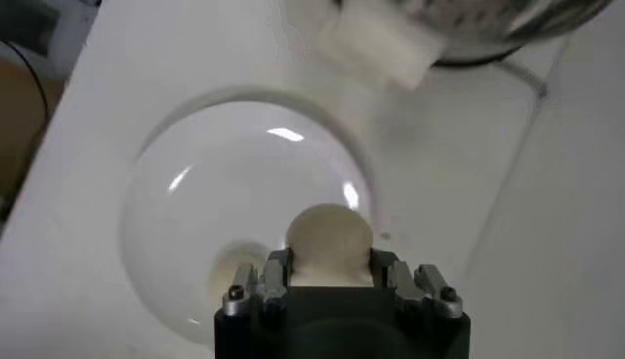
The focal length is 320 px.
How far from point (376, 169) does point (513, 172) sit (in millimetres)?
233

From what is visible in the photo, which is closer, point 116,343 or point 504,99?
point 116,343

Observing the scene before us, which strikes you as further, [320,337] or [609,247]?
[609,247]

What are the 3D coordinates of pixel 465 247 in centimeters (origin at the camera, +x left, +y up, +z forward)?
(-23.7, -10.6, 50.6)

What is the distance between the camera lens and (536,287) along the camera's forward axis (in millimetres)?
541

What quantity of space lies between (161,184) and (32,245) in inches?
6.56

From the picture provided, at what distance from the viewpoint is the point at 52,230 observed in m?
0.383

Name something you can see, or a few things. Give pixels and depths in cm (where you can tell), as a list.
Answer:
- held bun [329,234]
- plate [196,196]: 40.7 cm

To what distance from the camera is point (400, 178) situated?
1.542 ft

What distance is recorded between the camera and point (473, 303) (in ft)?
1.694

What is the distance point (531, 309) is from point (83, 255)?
2.254 feet

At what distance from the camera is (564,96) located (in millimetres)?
512

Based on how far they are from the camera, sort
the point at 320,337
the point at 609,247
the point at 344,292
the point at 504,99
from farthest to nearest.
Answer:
the point at 609,247, the point at 504,99, the point at 344,292, the point at 320,337

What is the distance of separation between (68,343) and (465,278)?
56.4 cm

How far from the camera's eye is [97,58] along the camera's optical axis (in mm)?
375

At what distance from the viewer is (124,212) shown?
37.7 centimetres

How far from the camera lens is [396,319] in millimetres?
143

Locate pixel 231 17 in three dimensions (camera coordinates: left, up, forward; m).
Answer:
(0.106, 0.206, 0.399)
